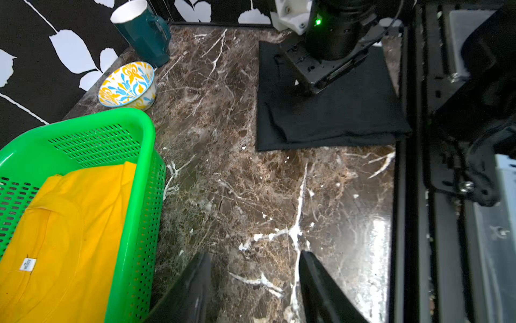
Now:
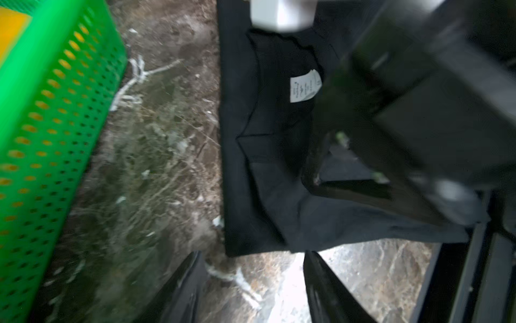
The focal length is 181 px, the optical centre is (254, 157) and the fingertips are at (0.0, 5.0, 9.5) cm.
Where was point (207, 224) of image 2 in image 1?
[236, 251]
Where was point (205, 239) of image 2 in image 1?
[237, 261]
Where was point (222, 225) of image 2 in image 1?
[244, 249]
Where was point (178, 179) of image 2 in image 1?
[211, 228]
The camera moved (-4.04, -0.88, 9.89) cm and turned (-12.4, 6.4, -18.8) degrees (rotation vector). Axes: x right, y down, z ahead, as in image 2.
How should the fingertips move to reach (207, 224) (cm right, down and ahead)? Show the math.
In image 1: (236, 251)
Lens distortion: small, but non-square pixels can throw off triangulation
Estimated depth ≈ 16.1 cm
Right of the camera ≈ -4.1 cm
Down from the camera ≈ 5.6 cm
From the fingertips = (right, down, depth) - fingertips = (-4.1, 5.6, 16.1) - (0.0, 5.0, 9.5) = (-4.1, 0.6, 6.6) cm
Between the fingers? no
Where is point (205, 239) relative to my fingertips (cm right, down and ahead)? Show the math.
In image 1: (237, 261)
Lens distortion: small, but non-square pixels can throw off triangulation
Estimated depth ≈ 15.7 cm
Right of the camera ≈ -4.2 cm
Down from the camera ≈ 6.7 cm
From the fingertips = (right, down, depth) - fingertips = (-4.2, 6.7, 15.7) - (0.0, 5.0, 9.5) = (-4.2, 1.7, 6.2) cm
Between the fingers? no
